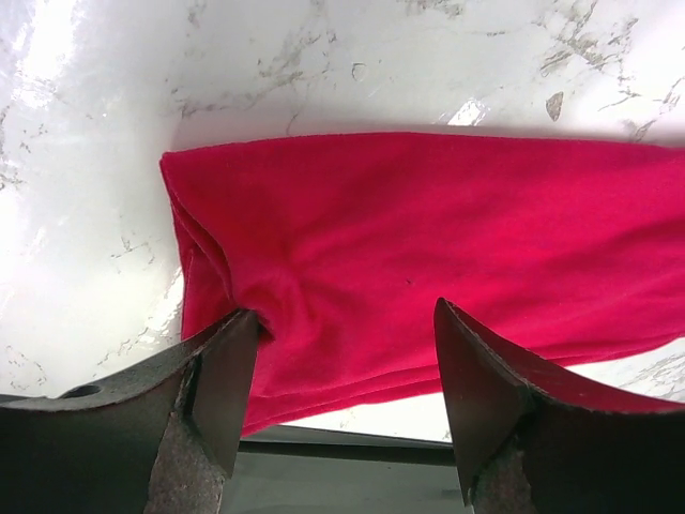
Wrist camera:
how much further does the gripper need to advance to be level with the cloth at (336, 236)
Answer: 23 mm
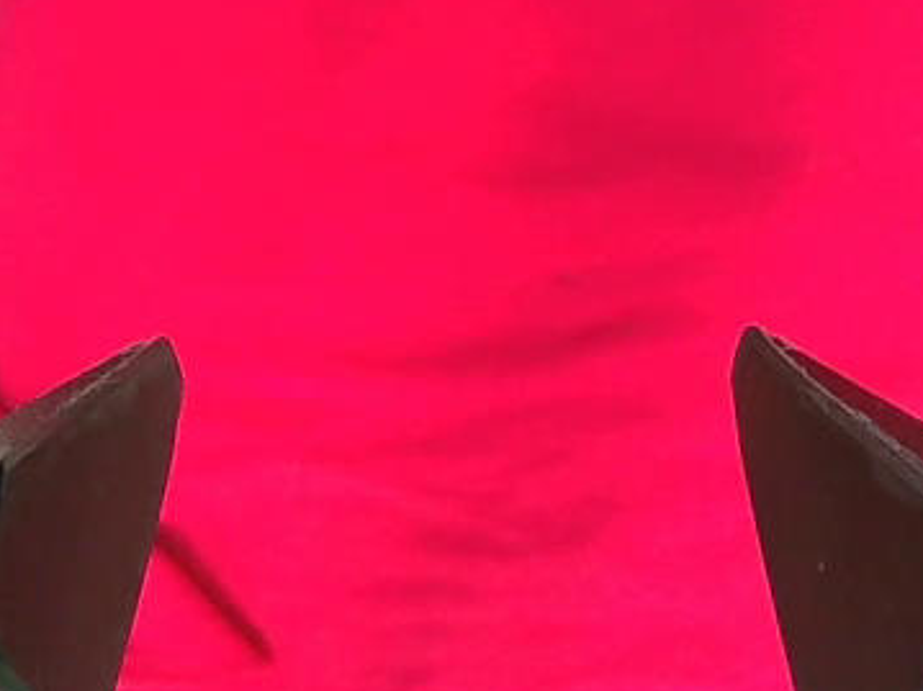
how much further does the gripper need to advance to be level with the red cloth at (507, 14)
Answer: 128 mm
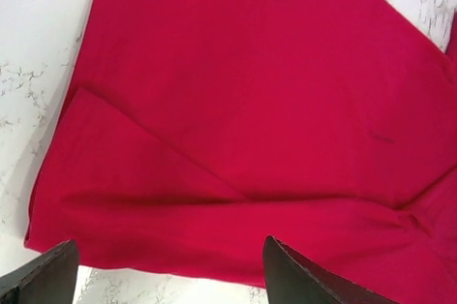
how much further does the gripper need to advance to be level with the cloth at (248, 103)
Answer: 191 mm
